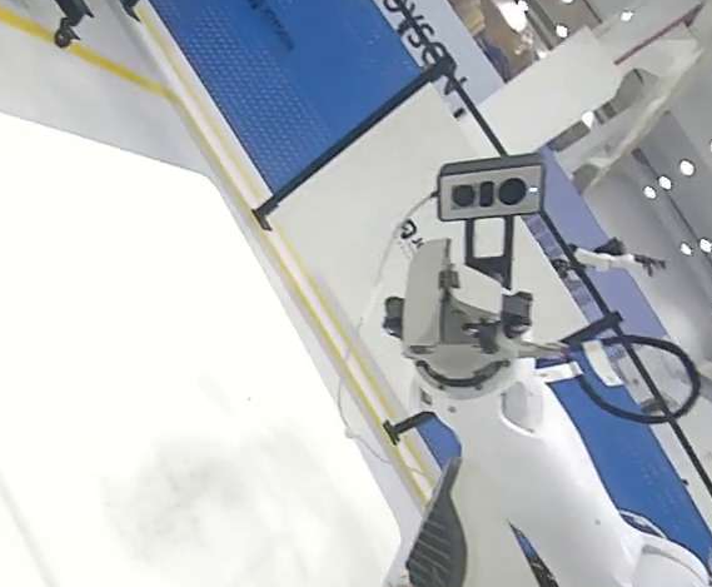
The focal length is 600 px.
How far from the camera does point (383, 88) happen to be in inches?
131.69

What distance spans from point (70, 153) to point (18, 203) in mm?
142

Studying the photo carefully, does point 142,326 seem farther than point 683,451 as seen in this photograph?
No

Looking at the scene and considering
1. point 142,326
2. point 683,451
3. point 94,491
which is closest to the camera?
point 94,491

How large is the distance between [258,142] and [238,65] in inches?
15.79

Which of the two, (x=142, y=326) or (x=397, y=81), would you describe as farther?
(x=397, y=81)

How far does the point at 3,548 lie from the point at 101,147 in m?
0.488

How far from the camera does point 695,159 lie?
604.1 centimetres

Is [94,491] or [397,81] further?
[397,81]

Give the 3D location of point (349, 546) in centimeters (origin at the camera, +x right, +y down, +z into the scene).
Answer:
(0.3, 28.1, 66.9)

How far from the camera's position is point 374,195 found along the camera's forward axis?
11.158 feet

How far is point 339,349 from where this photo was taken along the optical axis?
3.540 metres

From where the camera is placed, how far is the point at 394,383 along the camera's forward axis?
349.1 cm

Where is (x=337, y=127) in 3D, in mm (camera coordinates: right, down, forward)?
(-114, -830, 3404)

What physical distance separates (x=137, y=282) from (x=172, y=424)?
154 mm

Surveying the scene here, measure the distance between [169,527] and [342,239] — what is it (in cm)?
311.3

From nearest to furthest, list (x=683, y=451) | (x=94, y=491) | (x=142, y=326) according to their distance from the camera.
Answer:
(x=94, y=491)
(x=142, y=326)
(x=683, y=451)

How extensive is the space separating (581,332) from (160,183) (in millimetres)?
2792

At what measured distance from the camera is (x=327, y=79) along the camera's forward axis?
11.139 feet

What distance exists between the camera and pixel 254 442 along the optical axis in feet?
1.943

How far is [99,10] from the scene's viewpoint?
314.1 cm

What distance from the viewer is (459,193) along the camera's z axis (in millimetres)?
472

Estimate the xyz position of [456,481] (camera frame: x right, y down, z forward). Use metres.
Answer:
(0.019, 0.034, 0.117)
